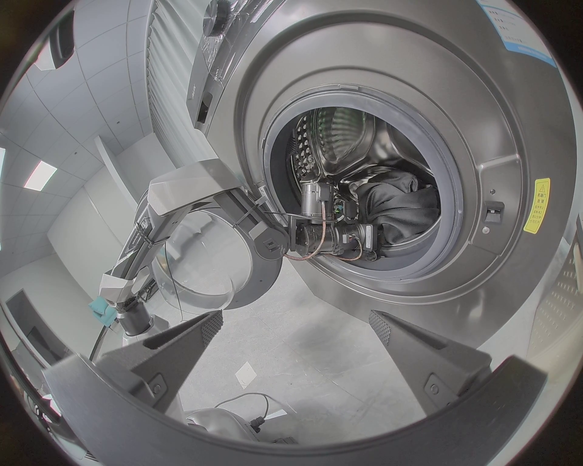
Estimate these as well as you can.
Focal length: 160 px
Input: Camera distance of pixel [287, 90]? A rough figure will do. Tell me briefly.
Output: 0.15 m, roughly.
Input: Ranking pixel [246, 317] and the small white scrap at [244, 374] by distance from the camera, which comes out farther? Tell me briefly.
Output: Pixel [246, 317], by depth.
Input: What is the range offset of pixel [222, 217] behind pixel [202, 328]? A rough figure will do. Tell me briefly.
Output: Roughly 0.28 m.
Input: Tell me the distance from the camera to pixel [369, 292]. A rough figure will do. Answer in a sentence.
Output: It's 0.32 m away.
